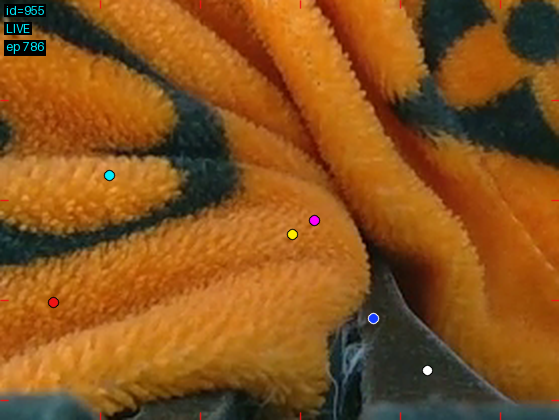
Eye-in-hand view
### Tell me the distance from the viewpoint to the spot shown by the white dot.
The spot shown by the white dot has a depth from the camera of 86mm.

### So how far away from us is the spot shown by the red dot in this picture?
The spot shown by the red dot has a depth from the camera of 100mm.

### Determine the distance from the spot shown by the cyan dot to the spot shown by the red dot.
Going straight from the spot shown by the cyan dot to the spot shown by the red dot covers 18mm.

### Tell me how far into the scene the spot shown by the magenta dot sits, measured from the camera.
Along the camera's viewing axis, the spot shown by the magenta dot is 114mm out.

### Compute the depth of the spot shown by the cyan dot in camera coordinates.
By my estimate, the spot shown by the cyan dot is 107mm from the camera.

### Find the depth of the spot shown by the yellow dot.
From where the picture was taken, the spot shown by the yellow dot is about 110mm away.

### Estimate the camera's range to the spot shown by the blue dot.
The image puts the spot shown by the blue dot at a depth of 104mm.

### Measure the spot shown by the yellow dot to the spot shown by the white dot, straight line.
The 3D distance between the spot shown by the yellow dot and the spot shown by the white dot comes to 32mm.

